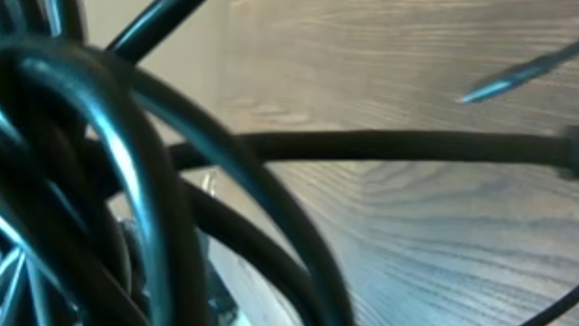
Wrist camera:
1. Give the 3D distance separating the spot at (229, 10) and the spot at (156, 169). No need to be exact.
34 inches
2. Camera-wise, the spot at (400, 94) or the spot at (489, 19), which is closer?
the spot at (489, 19)
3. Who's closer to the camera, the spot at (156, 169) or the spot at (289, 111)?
the spot at (156, 169)
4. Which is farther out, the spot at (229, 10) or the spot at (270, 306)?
the spot at (229, 10)
